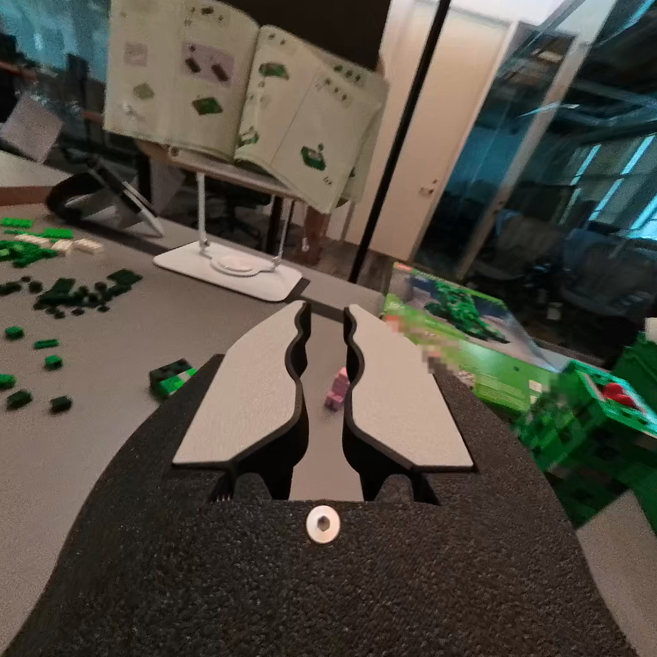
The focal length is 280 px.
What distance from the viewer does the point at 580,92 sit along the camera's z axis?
131.94 inches

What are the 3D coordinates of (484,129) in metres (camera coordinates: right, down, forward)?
(1.711, -2.185, 3.129)

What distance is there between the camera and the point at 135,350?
0.292 m

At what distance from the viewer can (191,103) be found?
0.381 meters

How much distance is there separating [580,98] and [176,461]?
17.284 ft

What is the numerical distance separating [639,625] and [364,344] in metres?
0.311

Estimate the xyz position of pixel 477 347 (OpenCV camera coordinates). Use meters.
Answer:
(0.179, 0.023, 0.342)

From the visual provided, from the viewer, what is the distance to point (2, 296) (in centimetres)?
30.3

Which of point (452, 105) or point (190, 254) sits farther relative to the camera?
point (452, 105)

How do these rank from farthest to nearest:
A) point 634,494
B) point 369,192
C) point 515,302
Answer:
point 369,192 > point 515,302 > point 634,494

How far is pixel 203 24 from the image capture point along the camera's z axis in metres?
0.362

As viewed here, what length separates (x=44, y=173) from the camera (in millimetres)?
600

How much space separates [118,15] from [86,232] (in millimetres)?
306

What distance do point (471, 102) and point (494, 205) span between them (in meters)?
1.083

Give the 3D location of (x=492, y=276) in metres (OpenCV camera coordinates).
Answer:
(1.558, -0.493, 2.701)

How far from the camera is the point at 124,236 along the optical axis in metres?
0.515

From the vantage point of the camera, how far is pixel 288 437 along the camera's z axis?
0.227 ft

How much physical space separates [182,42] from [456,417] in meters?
0.539

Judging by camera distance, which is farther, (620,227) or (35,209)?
(620,227)

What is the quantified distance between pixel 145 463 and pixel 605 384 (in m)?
0.241

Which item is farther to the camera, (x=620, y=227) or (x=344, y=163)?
(x=620, y=227)

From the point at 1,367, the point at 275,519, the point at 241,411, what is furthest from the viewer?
the point at 1,367

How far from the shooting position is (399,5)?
2699 millimetres
